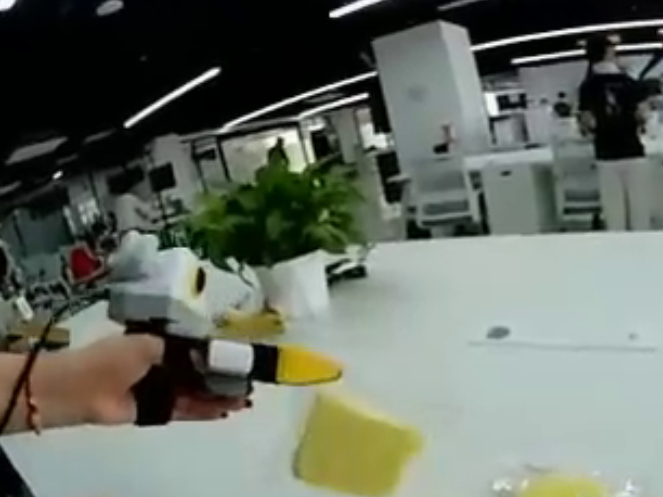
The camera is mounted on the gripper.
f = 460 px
Treating the image as a 2D array with row 0 at the bottom, is the potted plant in a lower-numbered row than the yellow square silicone block located at (354, 443)?
No.

If the photo is rotated 90 degrees clockwise, which ends up farther left: the potted plant or the yellow square silicone block located at (354, 443)?
The yellow square silicone block.

